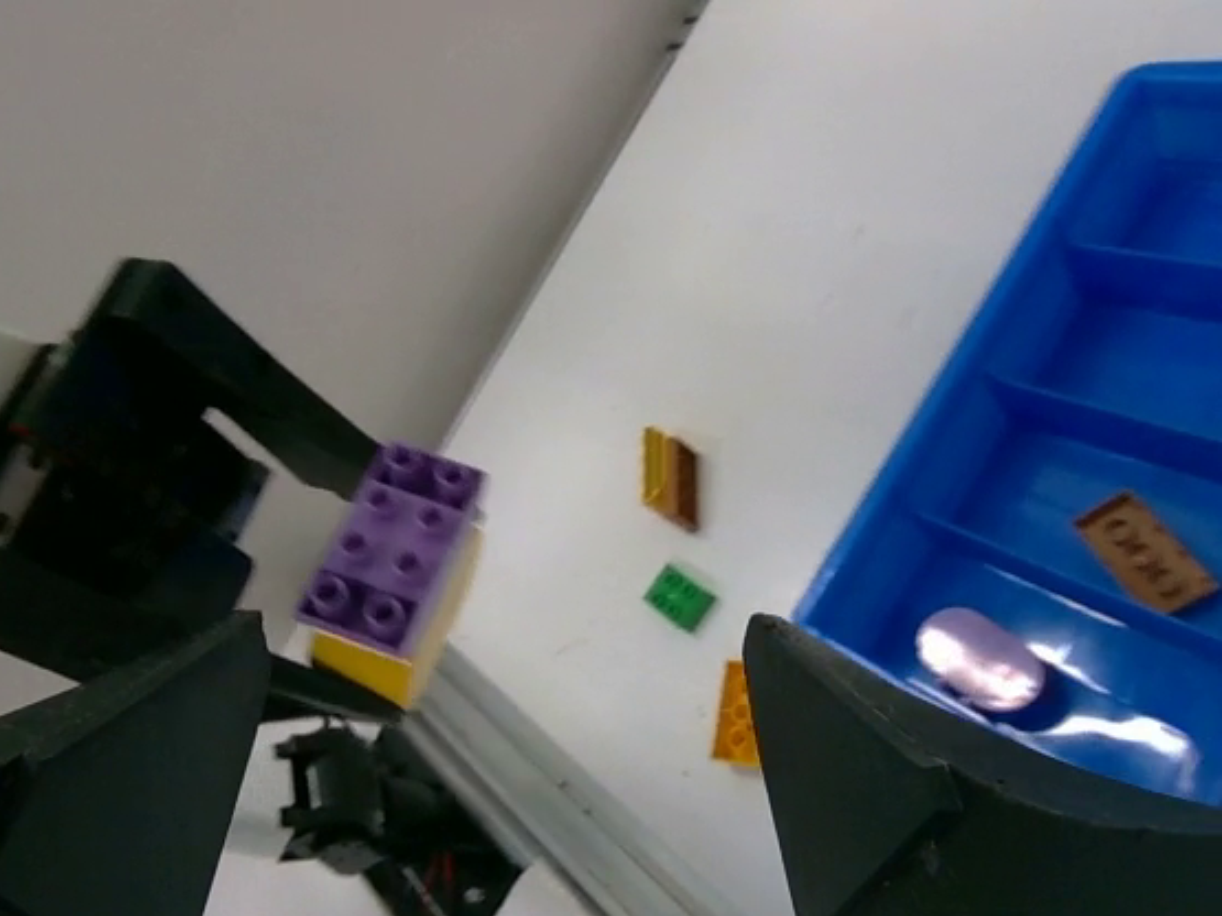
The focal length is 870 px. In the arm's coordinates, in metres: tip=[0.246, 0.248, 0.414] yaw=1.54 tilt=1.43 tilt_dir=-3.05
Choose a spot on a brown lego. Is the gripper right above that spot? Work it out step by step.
Brown lego: at (1121, 529)
Going straight down, the gripper lands at: (1053, 875)
Gap right in the image ≈ 0.076 m
Gap up in the image ≈ 0.156 m
Image right, in the arm's axes = (cos(yaw), sin(yaw)) = (cos(1.54), sin(1.54)) = (0.031, 1.000)
Image up, in the arm's axes = (-sin(yaw), cos(yaw)) = (-1.000, 0.031)
Move = gap right × image right + gap up × image up = 0.076 × (0.031, 1.000) + 0.156 × (-1.000, 0.031) = (-0.154, 0.081) m
Target = tip + move = (0.246, 0.248) + (-0.154, 0.081) = (0.092, 0.329) m
Length of the move = √((-0.154)² + 0.081²) = 0.174 m
Lined up (within 0.02 m)? 0.174 ≥ 0.02, so no
